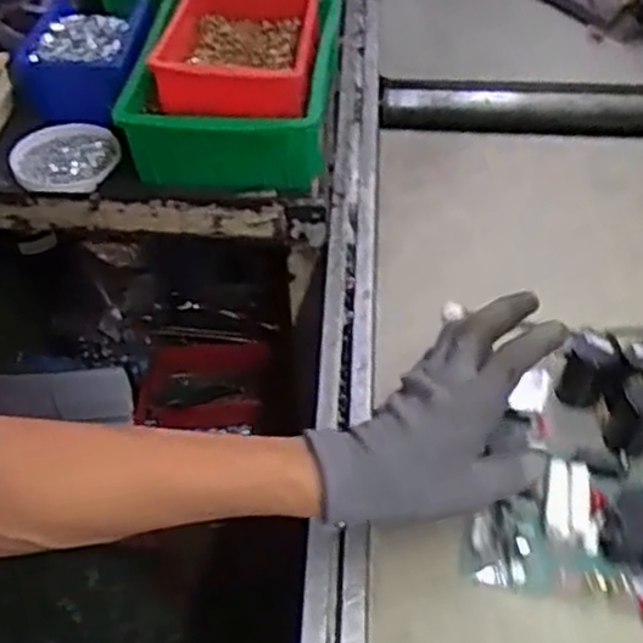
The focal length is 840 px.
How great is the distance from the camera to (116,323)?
108.3 cm

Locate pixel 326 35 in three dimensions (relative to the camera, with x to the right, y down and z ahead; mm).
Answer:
(6, -258, 805)

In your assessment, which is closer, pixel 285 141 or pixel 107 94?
pixel 285 141

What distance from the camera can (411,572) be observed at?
20.19 inches

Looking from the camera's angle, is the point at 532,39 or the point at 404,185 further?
the point at 532,39

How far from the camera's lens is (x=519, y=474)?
49.9cm

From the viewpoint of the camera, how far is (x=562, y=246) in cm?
77.1

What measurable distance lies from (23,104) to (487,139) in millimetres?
446

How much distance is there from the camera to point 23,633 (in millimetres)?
1166

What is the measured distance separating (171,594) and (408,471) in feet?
2.769

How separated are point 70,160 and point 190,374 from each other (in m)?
0.332

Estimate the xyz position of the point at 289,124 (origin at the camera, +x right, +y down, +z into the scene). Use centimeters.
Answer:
(-2.6, -16.1, 72.6)

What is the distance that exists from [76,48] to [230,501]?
51.6 centimetres

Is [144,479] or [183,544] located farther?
[183,544]

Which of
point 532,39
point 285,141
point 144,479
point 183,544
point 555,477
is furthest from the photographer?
point 183,544

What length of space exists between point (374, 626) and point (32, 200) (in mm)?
495

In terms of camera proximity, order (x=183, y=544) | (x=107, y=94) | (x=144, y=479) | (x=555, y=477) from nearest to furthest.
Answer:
(x=144, y=479)
(x=555, y=477)
(x=107, y=94)
(x=183, y=544)

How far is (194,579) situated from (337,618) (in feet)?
2.516

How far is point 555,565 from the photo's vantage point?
0.522m

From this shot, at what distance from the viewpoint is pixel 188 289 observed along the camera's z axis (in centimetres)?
116.1

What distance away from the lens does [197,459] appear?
47.4 centimetres

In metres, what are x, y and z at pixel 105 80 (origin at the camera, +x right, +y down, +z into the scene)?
(-0.200, -0.219, 0.812)

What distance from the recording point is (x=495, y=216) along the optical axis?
794 mm
